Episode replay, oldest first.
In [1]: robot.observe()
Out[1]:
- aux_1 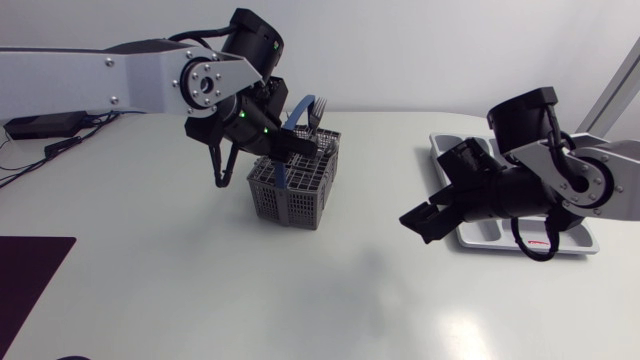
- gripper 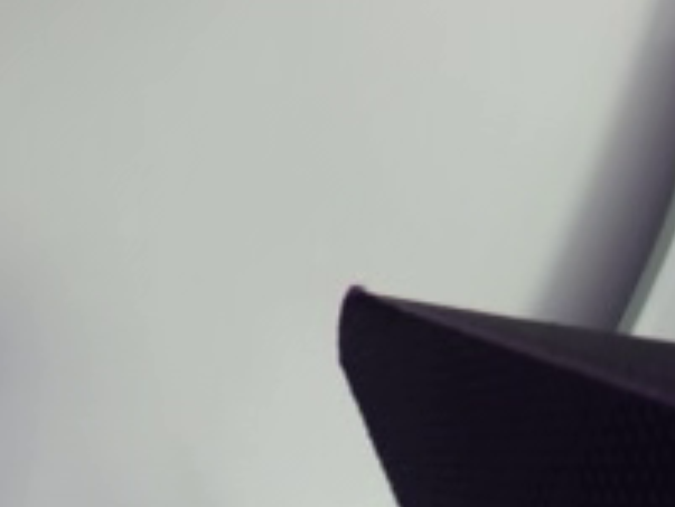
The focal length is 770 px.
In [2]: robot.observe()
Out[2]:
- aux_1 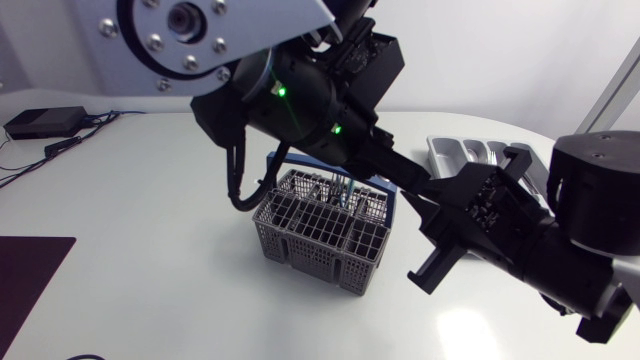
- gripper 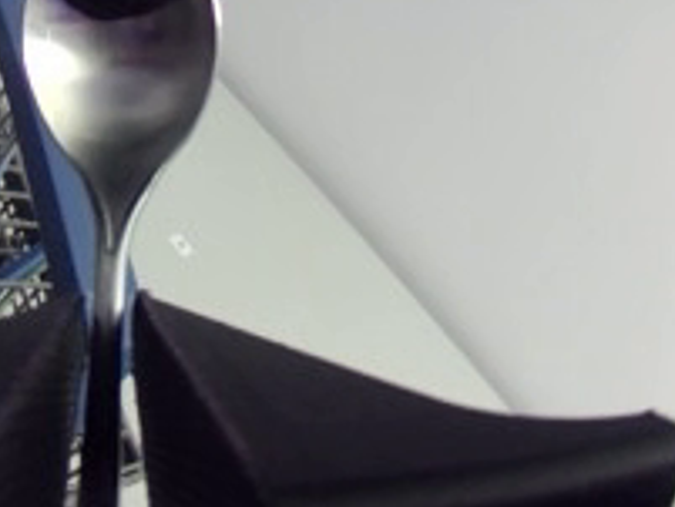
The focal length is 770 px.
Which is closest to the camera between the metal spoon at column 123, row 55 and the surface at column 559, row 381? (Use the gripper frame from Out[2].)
The metal spoon at column 123, row 55.
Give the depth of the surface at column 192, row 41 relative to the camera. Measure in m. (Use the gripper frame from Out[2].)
About 0.102 metres.
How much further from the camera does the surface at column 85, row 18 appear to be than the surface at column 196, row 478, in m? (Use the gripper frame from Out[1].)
About 0.043 metres.
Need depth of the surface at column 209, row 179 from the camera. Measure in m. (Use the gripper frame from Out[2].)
About 0.649 metres.
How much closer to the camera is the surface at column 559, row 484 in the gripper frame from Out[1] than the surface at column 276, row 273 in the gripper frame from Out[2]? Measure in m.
0.563 metres.
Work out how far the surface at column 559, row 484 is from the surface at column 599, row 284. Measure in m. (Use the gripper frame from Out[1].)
About 0.248 metres.
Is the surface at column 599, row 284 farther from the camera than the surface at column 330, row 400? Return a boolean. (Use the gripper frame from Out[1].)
True
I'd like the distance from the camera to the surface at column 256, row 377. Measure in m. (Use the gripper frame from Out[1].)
About 0.250 metres.
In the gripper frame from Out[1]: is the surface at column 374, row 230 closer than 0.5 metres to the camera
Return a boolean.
True
